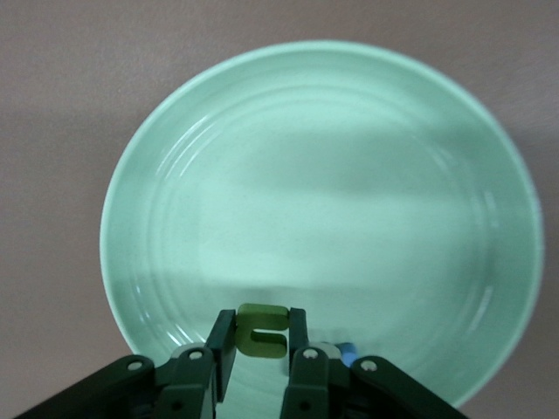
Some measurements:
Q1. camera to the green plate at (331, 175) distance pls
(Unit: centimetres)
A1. 16.5

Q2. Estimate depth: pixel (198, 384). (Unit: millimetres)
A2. 96

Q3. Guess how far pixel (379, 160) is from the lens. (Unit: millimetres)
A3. 162

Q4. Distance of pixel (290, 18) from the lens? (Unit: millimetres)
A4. 152

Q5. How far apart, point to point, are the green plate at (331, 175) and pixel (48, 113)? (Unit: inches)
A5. 5.8

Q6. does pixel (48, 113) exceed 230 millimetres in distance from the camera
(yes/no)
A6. No.

